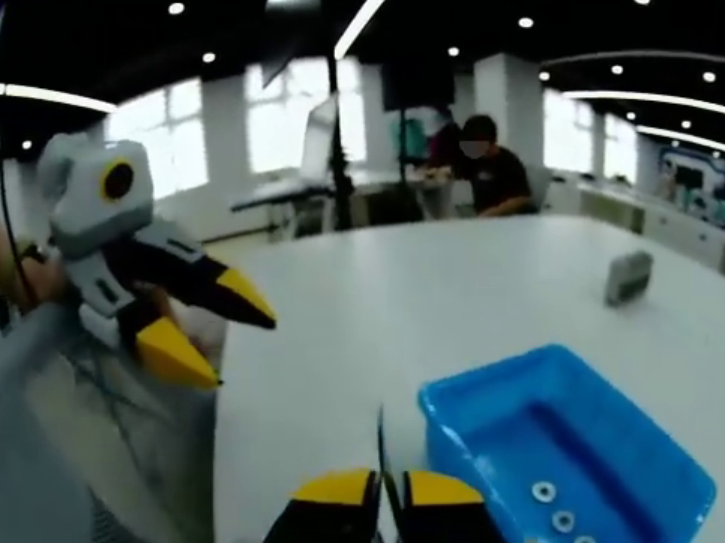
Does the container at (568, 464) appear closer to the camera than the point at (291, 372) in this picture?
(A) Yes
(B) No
A
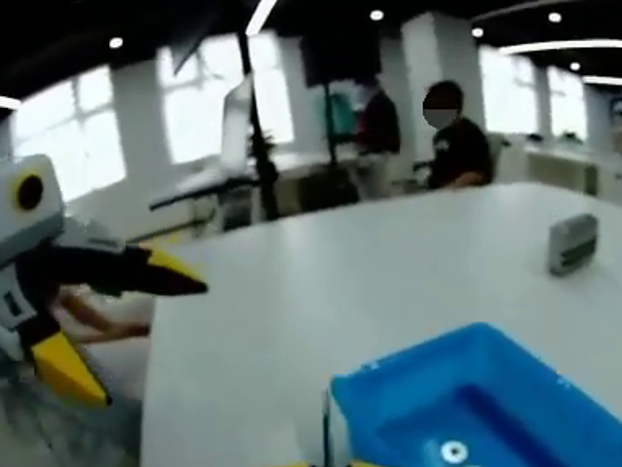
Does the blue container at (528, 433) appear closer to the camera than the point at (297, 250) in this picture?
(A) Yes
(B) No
A
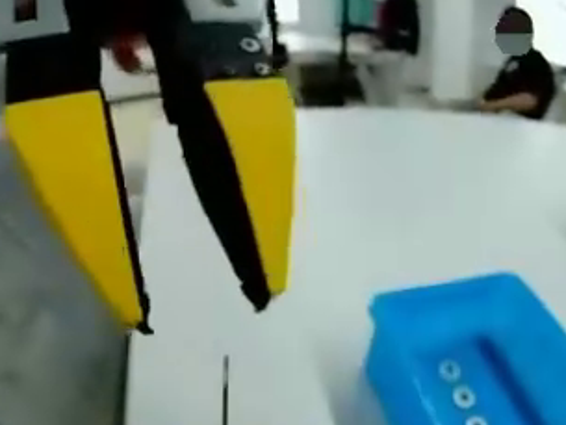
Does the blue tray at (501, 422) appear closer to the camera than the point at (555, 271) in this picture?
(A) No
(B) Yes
B
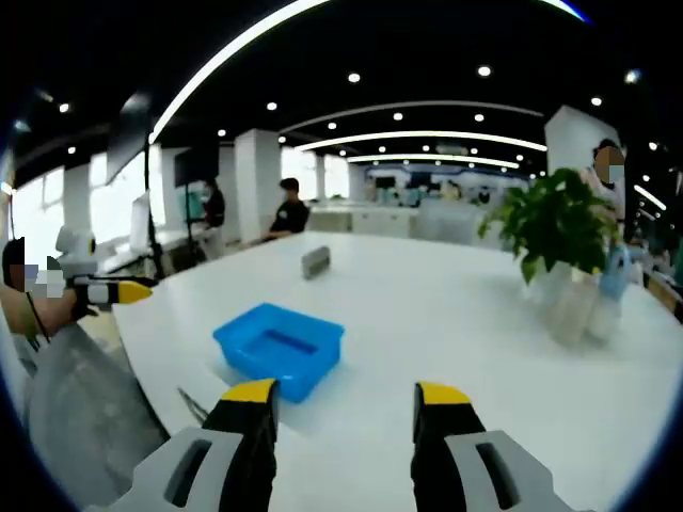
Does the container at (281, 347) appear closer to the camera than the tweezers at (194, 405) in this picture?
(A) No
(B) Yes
A
